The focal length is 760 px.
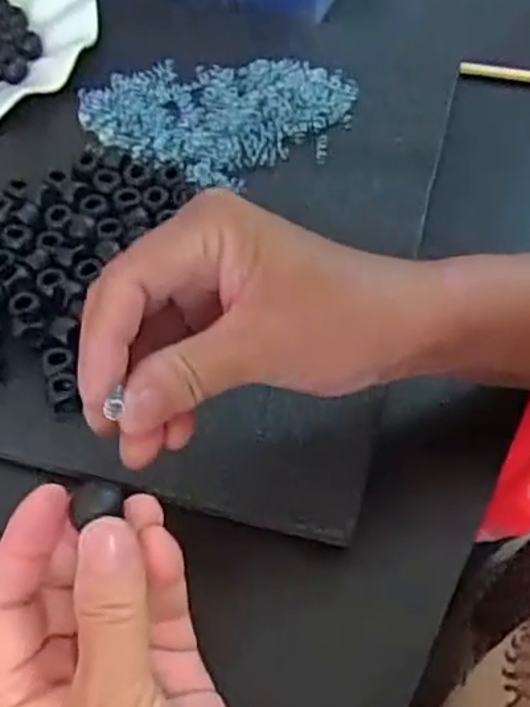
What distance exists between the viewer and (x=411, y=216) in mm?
427

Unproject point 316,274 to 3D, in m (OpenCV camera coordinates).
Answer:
(0.017, -0.026, 0.258)

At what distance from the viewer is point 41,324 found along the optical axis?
0.355 metres

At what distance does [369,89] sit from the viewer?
18.81 inches

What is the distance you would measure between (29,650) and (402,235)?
293mm

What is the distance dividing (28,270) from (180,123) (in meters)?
0.140

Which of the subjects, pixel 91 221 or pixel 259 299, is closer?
pixel 259 299

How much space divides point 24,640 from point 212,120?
32.3 cm

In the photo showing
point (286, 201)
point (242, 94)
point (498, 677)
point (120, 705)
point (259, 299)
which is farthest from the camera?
point (242, 94)

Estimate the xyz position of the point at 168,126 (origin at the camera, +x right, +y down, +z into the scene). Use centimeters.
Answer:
(-5.7, -13.2, 45.4)

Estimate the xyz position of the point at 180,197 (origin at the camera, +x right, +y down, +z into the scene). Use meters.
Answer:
(-0.045, -0.082, 0.408)

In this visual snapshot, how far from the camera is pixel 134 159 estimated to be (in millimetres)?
433

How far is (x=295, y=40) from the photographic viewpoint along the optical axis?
50.9cm

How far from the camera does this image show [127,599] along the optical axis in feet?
0.710

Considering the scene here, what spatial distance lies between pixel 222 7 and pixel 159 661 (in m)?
0.423

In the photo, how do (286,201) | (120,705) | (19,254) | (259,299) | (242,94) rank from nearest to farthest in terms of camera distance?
(120,705) < (259,299) < (19,254) < (286,201) < (242,94)

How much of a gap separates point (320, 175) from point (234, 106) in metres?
0.073

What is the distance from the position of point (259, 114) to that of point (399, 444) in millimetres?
215

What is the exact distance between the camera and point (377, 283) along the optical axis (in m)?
0.266

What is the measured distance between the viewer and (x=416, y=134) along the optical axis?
462mm

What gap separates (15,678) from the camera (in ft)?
0.728

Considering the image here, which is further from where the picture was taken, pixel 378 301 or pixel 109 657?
pixel 378 301

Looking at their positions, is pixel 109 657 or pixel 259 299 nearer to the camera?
pixel 109 657
